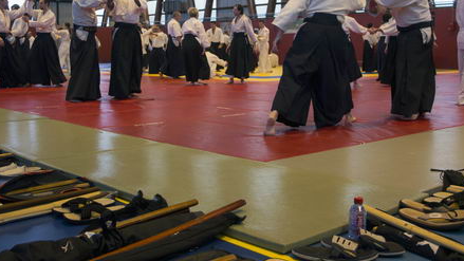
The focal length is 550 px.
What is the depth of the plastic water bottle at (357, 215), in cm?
217.6
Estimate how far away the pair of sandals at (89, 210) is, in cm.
250.2
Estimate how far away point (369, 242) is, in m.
2.056
